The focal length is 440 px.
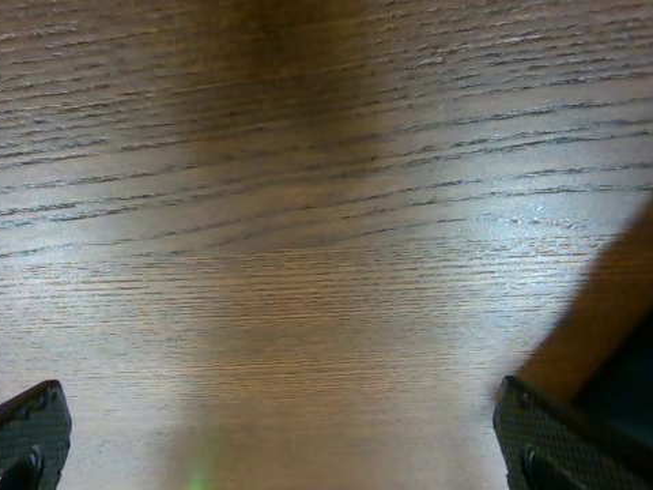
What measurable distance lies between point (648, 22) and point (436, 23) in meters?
0.04

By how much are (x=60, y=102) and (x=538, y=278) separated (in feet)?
0.44

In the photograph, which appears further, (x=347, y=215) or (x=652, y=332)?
(x=652, y=332)

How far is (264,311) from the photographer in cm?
13.8

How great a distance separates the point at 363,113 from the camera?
9.7 centimetres

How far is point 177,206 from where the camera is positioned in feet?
0.36

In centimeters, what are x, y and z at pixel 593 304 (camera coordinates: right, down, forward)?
(8.2, 1.8, 14.3)

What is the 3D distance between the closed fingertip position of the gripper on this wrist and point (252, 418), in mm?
98

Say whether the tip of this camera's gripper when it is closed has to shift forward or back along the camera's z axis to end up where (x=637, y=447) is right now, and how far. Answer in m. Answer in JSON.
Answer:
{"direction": "back", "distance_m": 0.026}

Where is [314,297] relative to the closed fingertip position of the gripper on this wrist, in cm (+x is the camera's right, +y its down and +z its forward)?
(0.6, -1.8, 4.0)

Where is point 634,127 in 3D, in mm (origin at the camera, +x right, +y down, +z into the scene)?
(68, -26, 104)

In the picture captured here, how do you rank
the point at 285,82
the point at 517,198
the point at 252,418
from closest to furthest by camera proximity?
the point at 285,82, the point at 517,198, the point at 252,418

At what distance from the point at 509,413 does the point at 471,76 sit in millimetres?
70

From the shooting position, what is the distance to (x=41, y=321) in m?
0.14

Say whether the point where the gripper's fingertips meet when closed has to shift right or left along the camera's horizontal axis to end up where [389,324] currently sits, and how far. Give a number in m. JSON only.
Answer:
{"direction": "right", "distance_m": 0.030}

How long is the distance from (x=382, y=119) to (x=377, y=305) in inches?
2.42

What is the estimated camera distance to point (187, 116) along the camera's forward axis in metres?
0.10

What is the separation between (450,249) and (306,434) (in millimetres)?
115

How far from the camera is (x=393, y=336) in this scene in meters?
0.15

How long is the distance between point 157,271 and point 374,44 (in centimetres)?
8.4

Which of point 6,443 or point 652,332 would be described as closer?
point 6,443

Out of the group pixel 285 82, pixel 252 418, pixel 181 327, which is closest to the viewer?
pixel 285 82

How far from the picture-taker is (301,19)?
84 mm

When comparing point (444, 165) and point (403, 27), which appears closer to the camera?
point (403, 27)

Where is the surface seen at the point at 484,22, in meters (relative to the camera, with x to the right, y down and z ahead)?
(0.030, -0.042, 0.087)

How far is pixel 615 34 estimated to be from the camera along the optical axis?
90 millimetres

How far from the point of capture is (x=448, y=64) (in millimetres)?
92
